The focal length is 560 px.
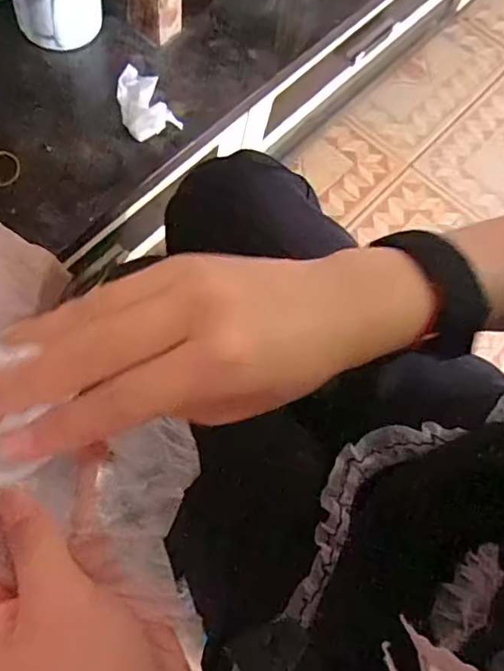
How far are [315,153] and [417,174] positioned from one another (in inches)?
8.04

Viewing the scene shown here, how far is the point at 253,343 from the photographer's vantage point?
17.7 cm

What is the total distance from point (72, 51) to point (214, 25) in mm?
180

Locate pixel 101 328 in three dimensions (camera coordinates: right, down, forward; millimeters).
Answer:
(-48, -2, 172)

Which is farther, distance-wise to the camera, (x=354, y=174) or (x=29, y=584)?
(x=354, y=174)

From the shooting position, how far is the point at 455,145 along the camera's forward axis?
119.4 cm

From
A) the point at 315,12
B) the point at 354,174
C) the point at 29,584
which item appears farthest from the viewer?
the point at 354,174

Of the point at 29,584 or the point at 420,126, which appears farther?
the point at 420,126

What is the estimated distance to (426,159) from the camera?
116.2 cm

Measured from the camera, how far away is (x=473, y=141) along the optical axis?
1206 millimetres

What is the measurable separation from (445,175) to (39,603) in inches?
45.09

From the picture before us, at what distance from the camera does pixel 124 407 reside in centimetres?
16.9

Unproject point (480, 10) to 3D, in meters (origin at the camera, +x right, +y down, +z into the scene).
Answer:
(0.495, -0.719, 1.332)

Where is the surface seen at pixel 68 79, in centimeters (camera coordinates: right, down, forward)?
(-22.1, -30.4, 65.6)

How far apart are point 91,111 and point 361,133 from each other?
64.8 cm

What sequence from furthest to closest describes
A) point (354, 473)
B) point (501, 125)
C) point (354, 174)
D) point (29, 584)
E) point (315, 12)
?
point (501, 125) > point (354, 174) > point (315, 12) > point (354, 473) > point (29, 584)

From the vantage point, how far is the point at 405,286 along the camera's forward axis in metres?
0.245

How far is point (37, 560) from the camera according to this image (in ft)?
0.575

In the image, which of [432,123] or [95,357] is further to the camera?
[432,123]

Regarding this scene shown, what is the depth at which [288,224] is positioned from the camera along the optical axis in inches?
20.41

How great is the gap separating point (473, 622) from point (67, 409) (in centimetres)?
25.7

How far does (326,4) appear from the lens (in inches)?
31.95

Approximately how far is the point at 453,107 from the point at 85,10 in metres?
0.848
